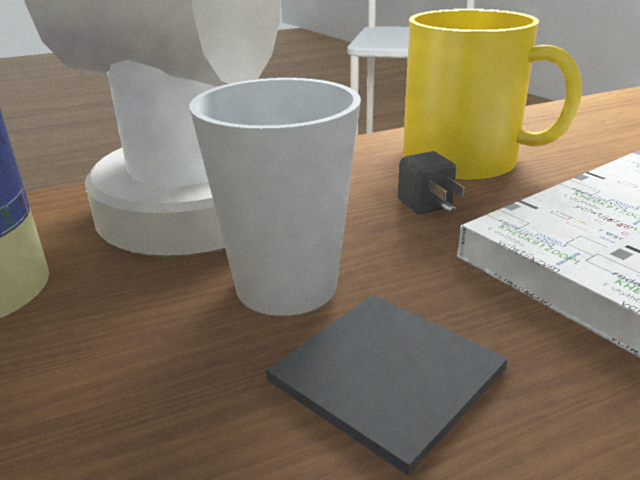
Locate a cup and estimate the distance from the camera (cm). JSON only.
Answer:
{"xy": [280, 185], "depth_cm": 24.4}

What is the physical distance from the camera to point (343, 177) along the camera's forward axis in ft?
0.859

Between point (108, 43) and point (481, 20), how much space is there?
0.926ft

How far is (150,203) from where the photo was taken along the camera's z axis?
32.2cm

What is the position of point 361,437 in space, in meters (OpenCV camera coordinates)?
(0.015, 0.073, 0.217)

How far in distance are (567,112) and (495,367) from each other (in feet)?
0.748

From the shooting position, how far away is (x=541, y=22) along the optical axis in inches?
114.96

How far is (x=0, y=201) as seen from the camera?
0.277m

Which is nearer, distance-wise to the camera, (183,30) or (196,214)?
(183,30)

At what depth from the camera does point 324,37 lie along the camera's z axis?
4.517 m

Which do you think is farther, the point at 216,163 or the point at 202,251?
the point at 202,251

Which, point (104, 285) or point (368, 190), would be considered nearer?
point (104, 285)

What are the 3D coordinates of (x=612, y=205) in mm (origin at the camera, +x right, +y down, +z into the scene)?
(169, -20, 338)

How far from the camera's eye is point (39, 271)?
31.1 centimetres

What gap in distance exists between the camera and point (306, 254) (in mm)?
269

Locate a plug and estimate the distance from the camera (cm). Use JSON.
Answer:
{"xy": [428, 182], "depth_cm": 36.6}

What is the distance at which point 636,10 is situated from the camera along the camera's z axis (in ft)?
8.226

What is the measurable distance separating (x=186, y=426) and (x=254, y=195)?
97 mm

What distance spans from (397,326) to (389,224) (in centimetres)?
11.0
